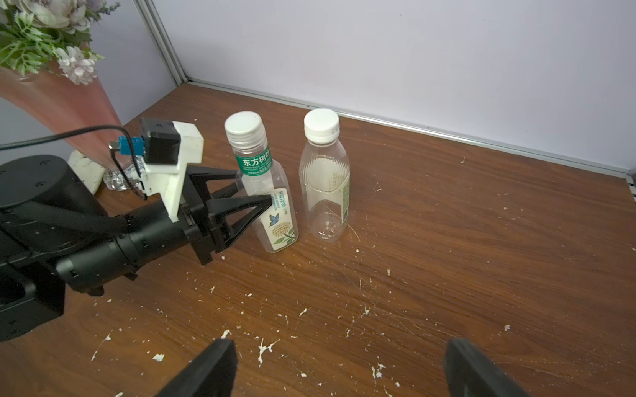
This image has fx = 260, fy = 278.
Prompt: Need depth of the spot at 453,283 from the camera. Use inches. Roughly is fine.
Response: 15

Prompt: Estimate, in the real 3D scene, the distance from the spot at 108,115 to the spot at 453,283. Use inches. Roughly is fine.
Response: 25

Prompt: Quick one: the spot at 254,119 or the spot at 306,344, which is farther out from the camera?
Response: spot at 306,344

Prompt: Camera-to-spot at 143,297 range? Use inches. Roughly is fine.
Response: 15

